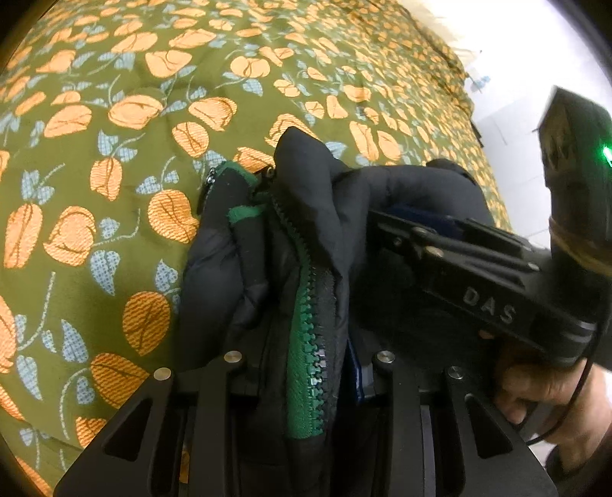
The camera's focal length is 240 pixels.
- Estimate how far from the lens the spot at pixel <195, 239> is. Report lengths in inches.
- approx. 4.5 inches
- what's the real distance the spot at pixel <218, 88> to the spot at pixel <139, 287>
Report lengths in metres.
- approx. 0.160 metres
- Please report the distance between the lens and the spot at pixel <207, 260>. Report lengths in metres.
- approx. 0.109 metres
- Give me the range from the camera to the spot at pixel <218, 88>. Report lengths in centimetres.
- approx. 14.8 centimetres
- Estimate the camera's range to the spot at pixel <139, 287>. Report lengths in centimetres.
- approx. 9.4 centimetres
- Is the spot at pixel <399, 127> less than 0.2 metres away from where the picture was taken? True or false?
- false
